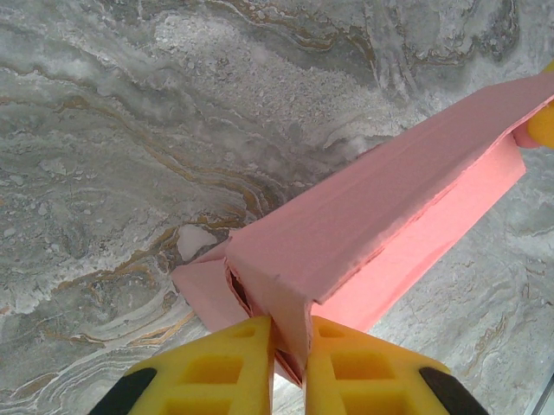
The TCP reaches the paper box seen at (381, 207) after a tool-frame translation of 2.2 cm to the right, 3.7 cm up and 0.5 cm forward.
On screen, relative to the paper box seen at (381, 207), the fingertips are lower.
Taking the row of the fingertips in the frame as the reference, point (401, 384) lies below it.
